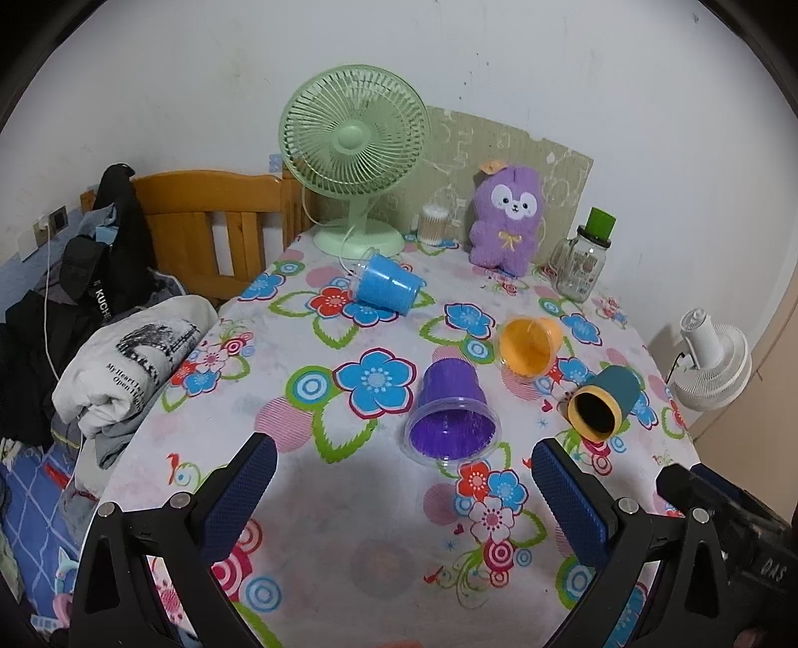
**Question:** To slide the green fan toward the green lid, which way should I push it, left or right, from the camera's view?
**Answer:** right

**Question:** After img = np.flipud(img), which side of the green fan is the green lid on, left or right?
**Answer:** right

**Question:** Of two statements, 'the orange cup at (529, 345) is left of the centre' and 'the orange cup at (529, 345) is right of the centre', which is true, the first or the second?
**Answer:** the second

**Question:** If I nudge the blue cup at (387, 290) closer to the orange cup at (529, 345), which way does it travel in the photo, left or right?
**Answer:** right

